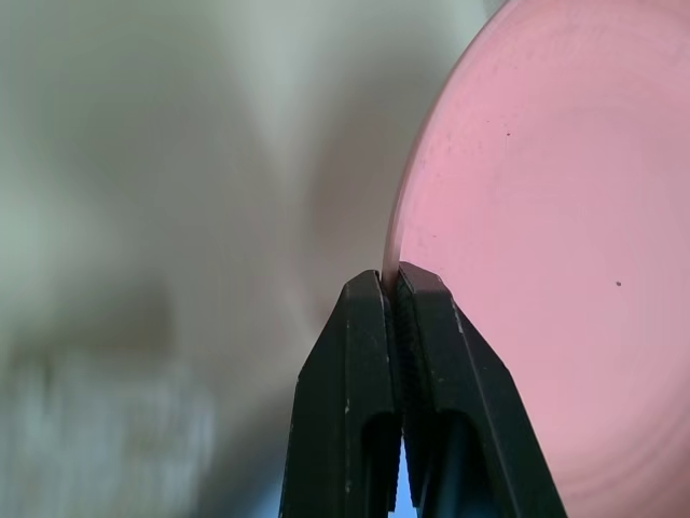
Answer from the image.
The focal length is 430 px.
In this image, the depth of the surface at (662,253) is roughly 15.3 cm.
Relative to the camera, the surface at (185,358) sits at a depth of 12.9 cm.
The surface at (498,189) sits 12.6 cm from the camera.
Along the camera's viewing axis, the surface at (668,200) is 15.2 cm out.
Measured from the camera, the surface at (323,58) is 19.4 cm away.
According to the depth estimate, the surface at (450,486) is 6.3 cm from the camera.
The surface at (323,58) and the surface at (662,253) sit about 15.9 cm from each other.
